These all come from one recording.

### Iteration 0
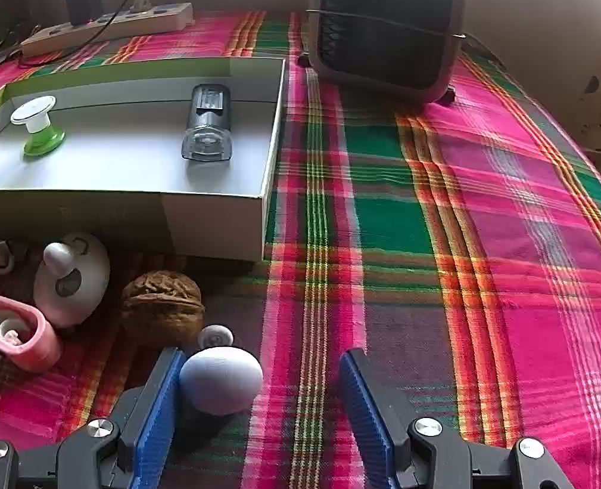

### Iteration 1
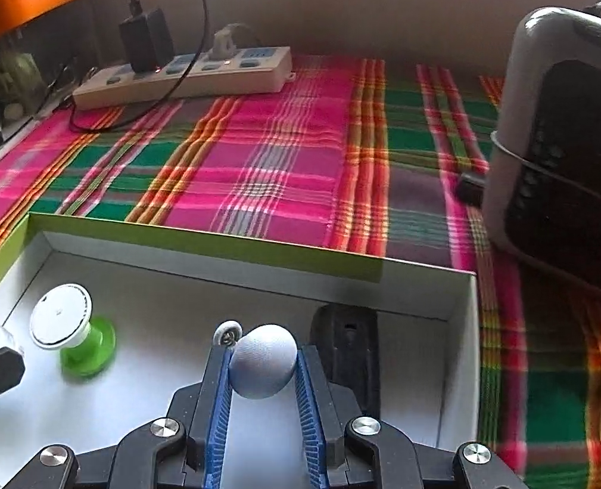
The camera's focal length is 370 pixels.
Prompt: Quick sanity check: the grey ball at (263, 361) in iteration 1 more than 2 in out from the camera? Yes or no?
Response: Yes

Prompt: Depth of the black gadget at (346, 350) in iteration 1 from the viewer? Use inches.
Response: 5.0

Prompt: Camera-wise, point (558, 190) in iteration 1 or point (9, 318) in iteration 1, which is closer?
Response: point (558, 190) in iteration 1

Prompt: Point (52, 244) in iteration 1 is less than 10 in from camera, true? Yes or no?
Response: Yes

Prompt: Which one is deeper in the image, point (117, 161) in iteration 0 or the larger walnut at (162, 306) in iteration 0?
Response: point (117, 161) in iteration 0

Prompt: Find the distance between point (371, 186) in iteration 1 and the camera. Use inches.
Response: 8.8

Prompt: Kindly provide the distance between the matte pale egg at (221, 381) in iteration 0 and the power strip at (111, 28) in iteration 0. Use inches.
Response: 18.7

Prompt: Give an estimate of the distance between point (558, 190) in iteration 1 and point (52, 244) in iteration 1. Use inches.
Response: 11.0

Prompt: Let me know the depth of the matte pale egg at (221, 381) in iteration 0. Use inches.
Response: 3.9

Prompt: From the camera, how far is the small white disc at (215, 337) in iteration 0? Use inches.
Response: 4.6

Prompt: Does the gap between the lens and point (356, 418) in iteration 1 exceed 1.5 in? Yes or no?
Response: Yes

